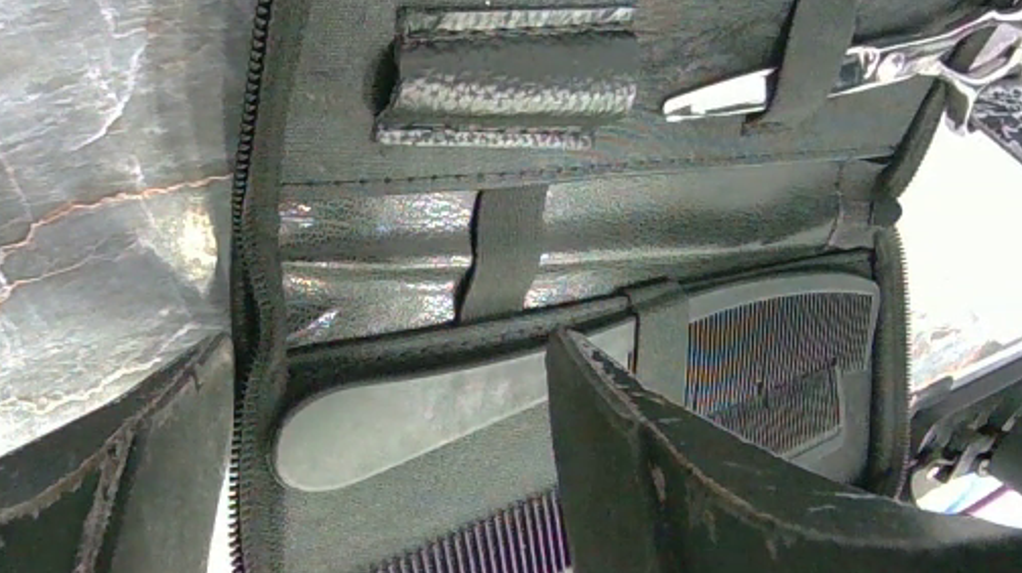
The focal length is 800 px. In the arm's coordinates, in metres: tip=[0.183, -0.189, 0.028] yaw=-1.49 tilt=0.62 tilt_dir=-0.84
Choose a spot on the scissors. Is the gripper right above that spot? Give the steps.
Scissors: pixel (872, 66)
Spot straight below the gripper: (359, 316)
Gap right in the picture ≈ 0.144 m
Gap up in the picture ≈ 0.031 m
Picture right, in the arm's axes = (cos(yaw), sin(yaw)) = (cos(-1.49), sin(-1.49)) = (0.081, -0.997)
Picture up, in the arm's axes = (-sin(yaw), cos(yaw)) = (0.997, 0.081)
Move = gap right × picture right + gap up × picture up = 0.144 × (0.081, -0.997) + 0.031 × (0.997, 0.081) = (0.043, -0.141) m
New position = tip + move = (0.183, -0.189) + (0.043, -0.141) = (0.226, -0.330) m
Length of the move = √(0.043² + (-0.141)²) = 0.147 m
Lined up (within 0.02 m)? 0.147 ≥ 0.02, so no
